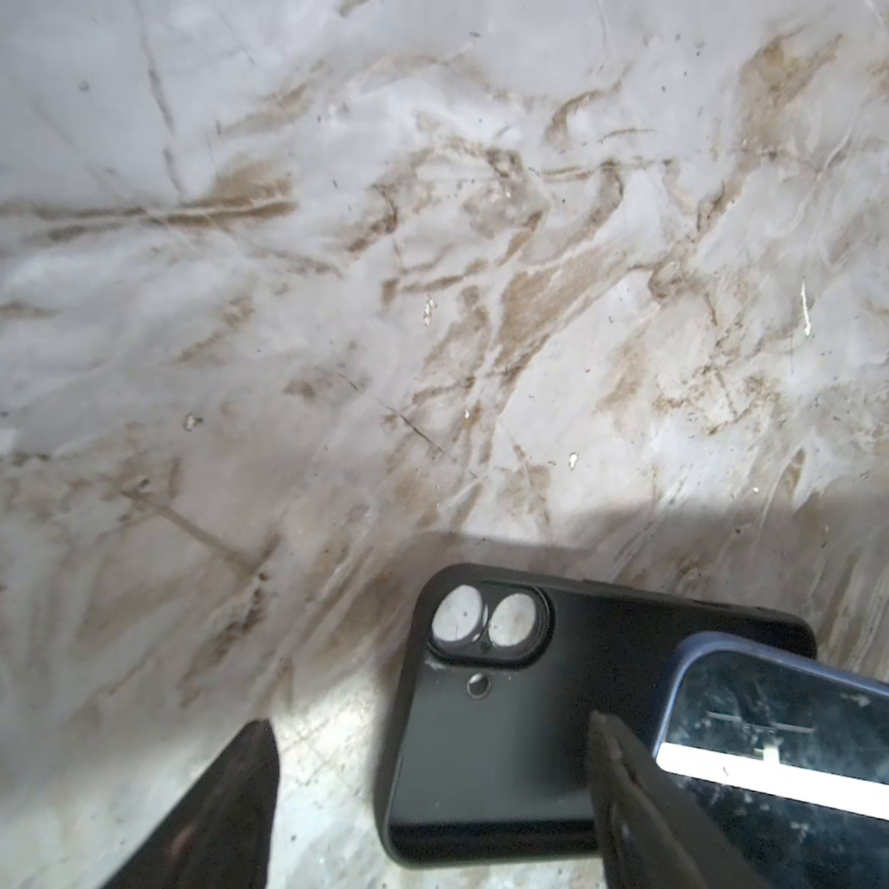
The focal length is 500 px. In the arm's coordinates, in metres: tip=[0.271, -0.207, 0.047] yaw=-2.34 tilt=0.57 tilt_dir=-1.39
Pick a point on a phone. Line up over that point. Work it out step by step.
Phone: at (527, 650)
Spot straight below the gripper: (378, 671)
Error right in the image ≈ 0.045 m
Error up in the image ≈ 0.000 m
Image right, in the arm's axes = (cos(yaw), sin(yaw)) = (cos(-2.34), sin(-2.34)) = (-0.696, -0.718)
Image up, in the arm's axes = (-sin(yaw), cos(yaw)) = (0.718, -0.696)
Move = error right × image right + error up × image up = 0.045 × (-0.696, -0.718) + 0.000 × (0.718, -0.696) = (-0.031, -0.032) m
Goal = tip + move = (0.271, -0.207) + (-0.031, -0.032) = (0.240, -0.239) m
Length of the move = √((-0.031)² + (-0.032)²) = 0.045 m
Already lined up (within 0.02 m)? 0.045 ≥ 0.02, so no
